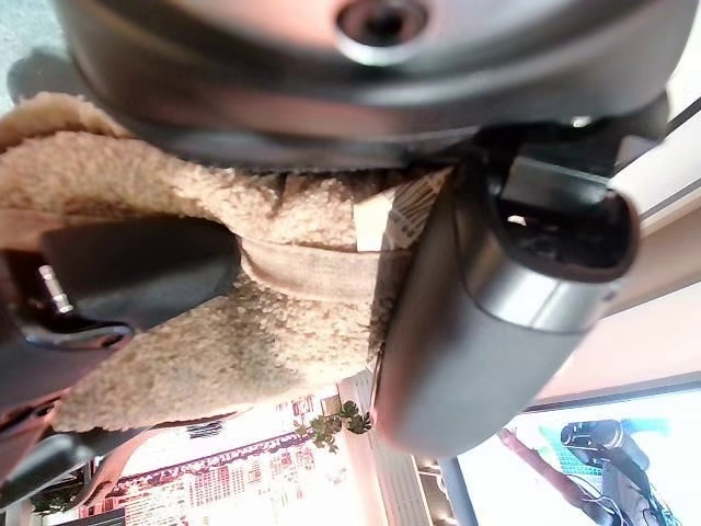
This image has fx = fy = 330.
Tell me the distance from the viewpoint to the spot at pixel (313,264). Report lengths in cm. 8.4 cm.
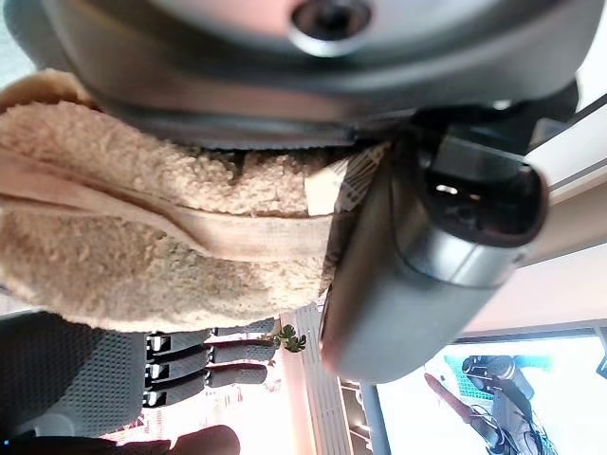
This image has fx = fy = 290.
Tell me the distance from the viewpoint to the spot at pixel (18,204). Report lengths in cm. 8.7 cm.
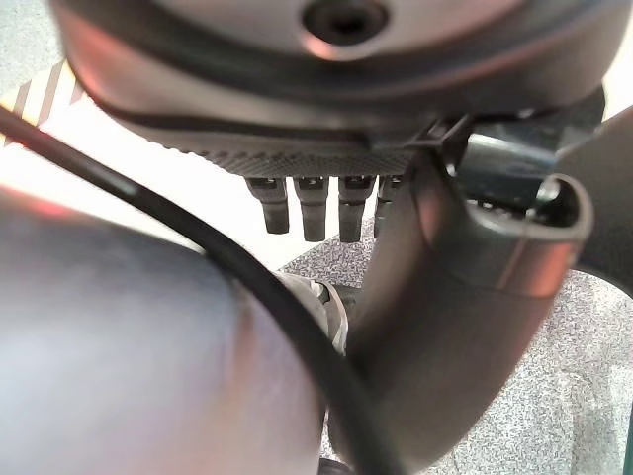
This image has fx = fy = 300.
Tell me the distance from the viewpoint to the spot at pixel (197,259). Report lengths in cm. 8.3 cm.
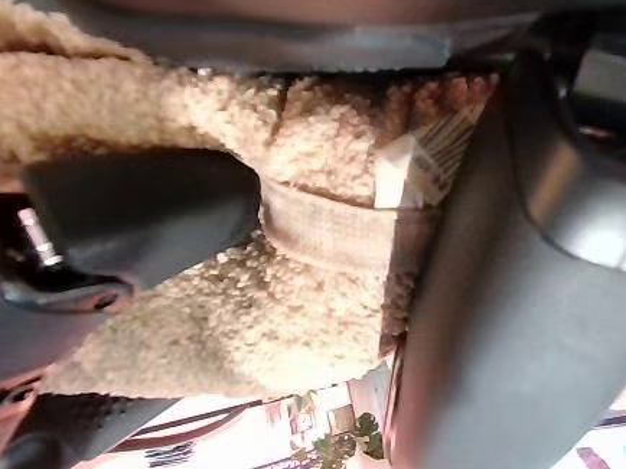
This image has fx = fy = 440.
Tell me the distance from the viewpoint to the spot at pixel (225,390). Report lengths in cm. 12.0 cm.
